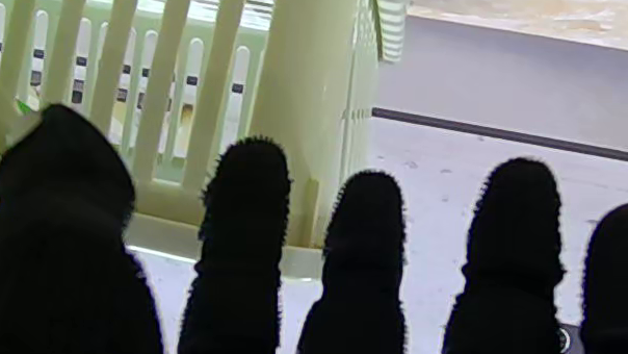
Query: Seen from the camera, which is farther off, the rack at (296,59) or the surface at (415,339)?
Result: My answer is the surface at (415,339).
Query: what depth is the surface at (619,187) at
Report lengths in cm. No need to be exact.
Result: Around 52 centimeters.
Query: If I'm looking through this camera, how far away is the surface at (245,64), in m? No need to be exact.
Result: Roughly 0.22 meters from the viewpoint.
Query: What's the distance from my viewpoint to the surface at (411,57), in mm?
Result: The surface at (411,57) sits about 557 millimeters away.
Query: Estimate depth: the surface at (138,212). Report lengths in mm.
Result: About 211 millimeters from the camera.
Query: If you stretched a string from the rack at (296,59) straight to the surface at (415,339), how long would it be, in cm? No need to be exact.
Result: They're about 40 centimeters apart.
